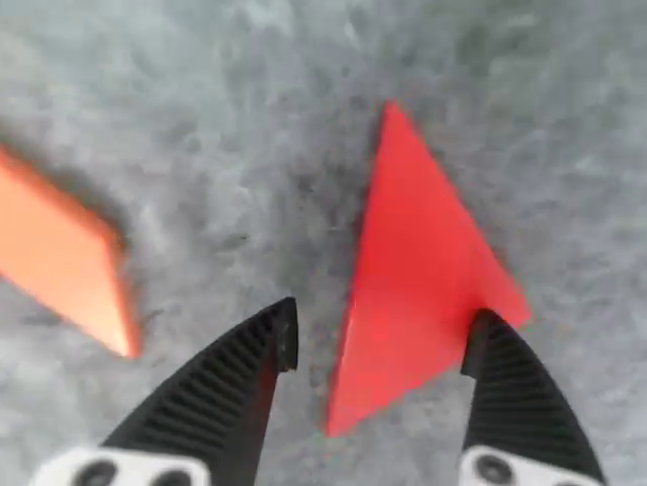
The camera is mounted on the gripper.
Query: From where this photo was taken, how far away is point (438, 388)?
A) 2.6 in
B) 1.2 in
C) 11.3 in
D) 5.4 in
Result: D) 5.4 in
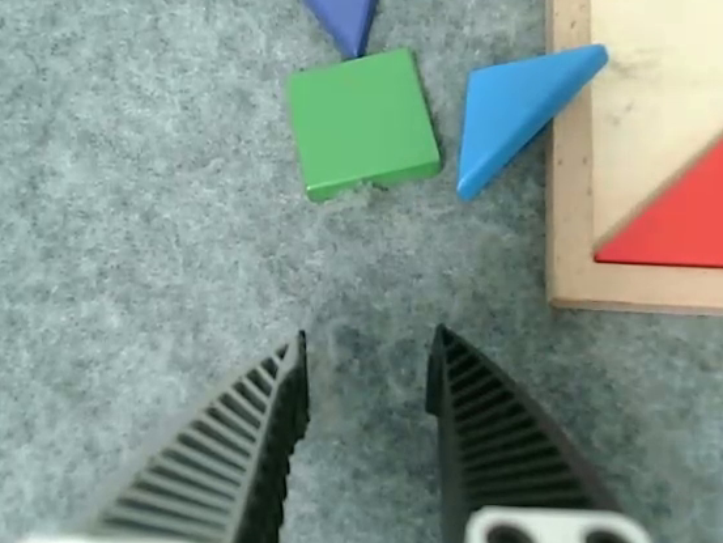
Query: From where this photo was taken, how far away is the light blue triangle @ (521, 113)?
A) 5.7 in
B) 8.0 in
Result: A) 5.7 in
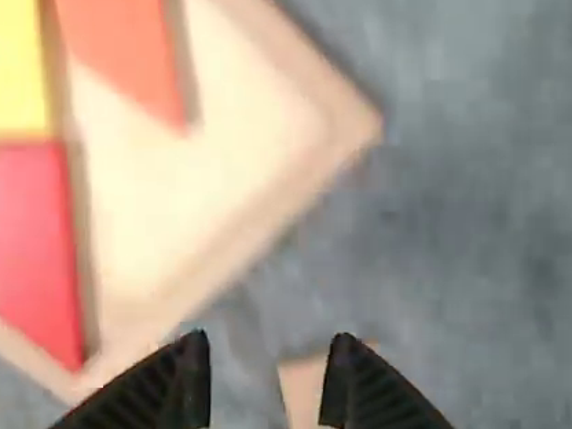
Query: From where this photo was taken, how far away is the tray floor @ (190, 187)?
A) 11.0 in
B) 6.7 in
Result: B) 6.7 in
